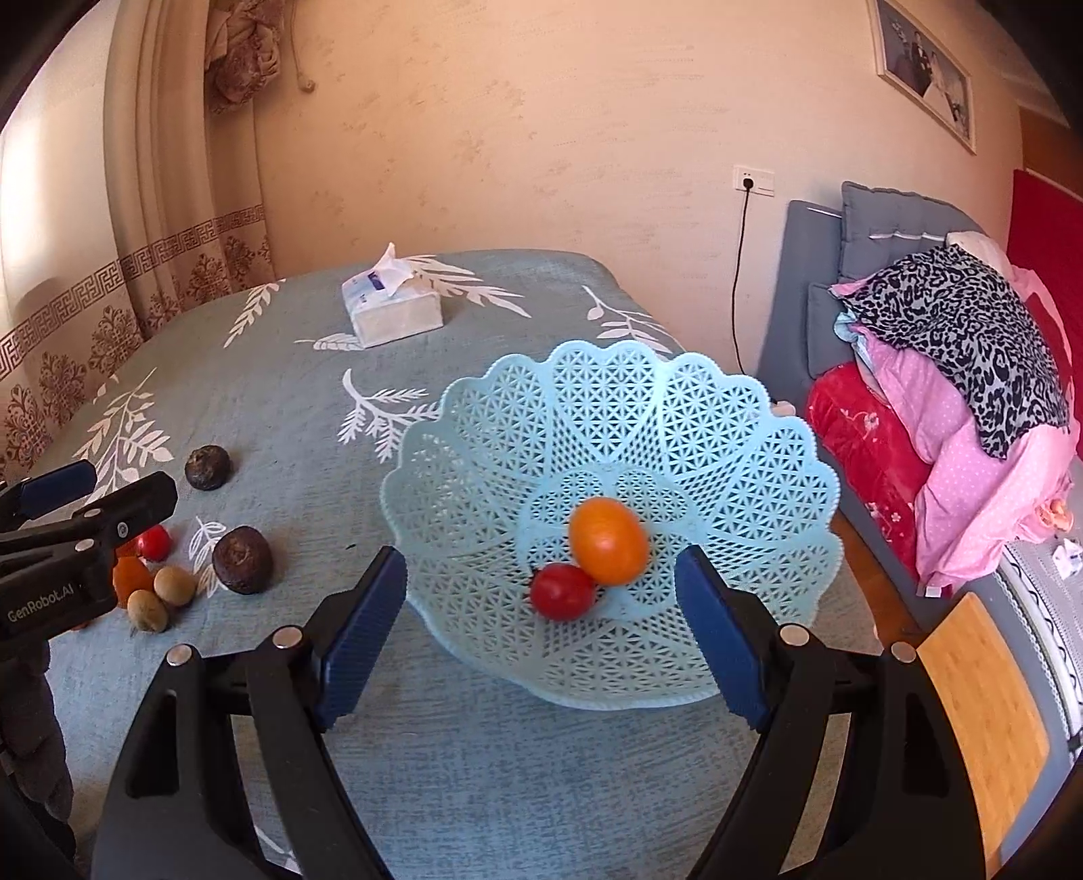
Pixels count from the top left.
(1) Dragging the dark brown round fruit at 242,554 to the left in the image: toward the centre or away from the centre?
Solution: away from the centre
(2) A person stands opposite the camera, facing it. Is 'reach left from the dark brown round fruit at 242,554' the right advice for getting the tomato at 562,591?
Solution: yes
